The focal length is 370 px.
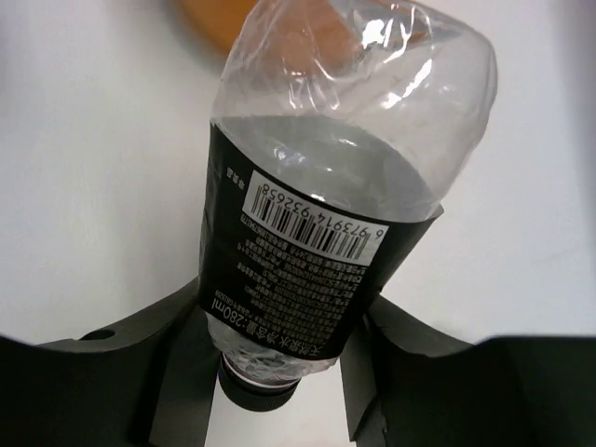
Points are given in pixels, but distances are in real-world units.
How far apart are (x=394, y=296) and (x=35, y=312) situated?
350mm

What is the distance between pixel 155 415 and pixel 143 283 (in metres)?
0.305

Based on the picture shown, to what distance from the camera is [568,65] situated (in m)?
0.413

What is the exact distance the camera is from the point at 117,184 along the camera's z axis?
35.1 centimetres

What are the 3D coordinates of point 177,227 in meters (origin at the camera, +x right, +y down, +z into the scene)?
(-0.119, -0.001, 0.358)

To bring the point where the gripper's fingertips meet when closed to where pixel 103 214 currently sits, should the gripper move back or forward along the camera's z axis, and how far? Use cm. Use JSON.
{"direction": "forward", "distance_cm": 19.9}

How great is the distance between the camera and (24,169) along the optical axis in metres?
0.339

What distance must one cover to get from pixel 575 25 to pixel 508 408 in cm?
52.9

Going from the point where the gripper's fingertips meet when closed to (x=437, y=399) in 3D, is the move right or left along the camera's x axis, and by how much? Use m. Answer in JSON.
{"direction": "right", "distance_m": 0.025}

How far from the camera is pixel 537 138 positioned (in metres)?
0.423

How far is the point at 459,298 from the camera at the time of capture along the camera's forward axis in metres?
0.398

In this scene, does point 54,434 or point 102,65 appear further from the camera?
point 102,65

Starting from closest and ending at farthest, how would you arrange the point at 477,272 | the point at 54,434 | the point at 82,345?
the point at 54,434, the point at 82,345, the point at 477,272

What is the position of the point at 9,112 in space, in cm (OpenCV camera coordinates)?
(-27.2, -11.0, 34.0)

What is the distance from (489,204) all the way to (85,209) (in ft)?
1.393

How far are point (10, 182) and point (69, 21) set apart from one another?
165 mm

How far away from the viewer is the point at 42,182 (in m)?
0.341

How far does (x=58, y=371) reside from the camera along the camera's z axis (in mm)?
46

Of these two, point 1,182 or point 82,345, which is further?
point 1,182

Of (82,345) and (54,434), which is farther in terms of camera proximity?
(82,345)

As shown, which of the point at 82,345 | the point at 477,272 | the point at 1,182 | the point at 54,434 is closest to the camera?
the point at 54,434

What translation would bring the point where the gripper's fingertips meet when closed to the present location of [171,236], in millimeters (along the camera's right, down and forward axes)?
(-118, -10, 207)

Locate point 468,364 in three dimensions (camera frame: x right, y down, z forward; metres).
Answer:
(0.019, 0.015, 0.040)

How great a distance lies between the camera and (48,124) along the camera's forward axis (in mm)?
345

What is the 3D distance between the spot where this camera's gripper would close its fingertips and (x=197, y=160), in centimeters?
24.9

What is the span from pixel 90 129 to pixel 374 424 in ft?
1.238

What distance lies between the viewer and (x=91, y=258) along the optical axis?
0.345 meters
